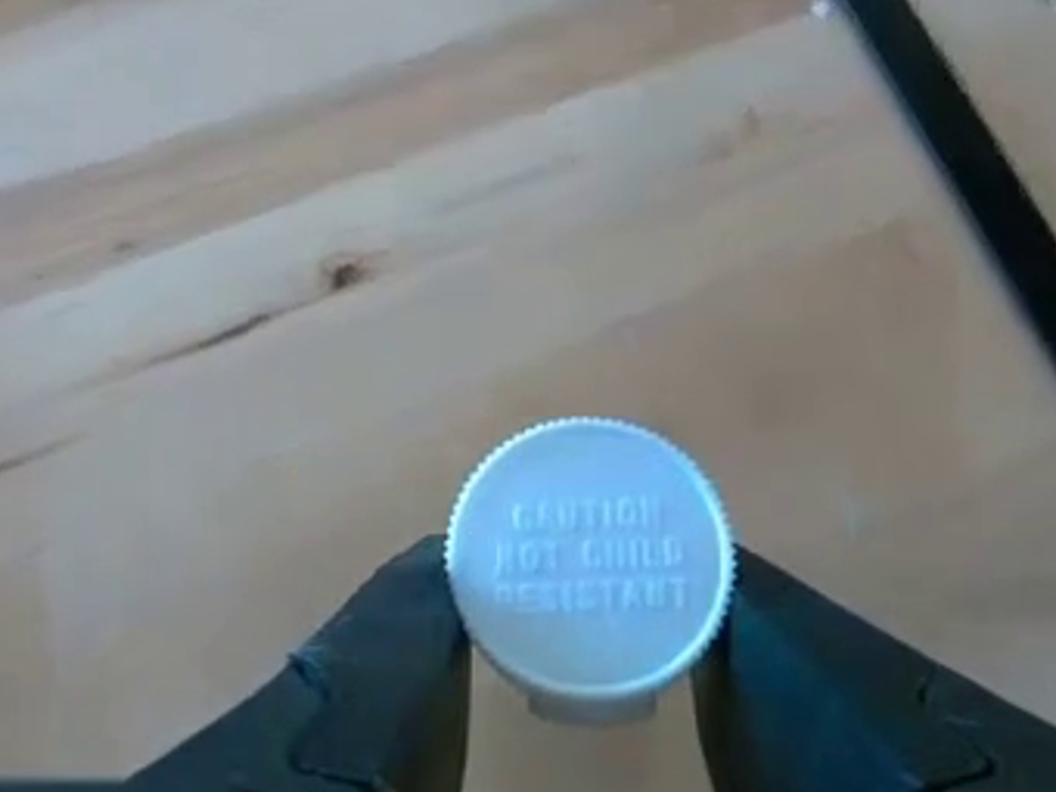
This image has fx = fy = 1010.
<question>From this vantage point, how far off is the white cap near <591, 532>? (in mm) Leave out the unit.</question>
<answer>92</answer>
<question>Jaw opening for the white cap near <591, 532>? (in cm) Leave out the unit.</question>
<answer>2.6</answer>
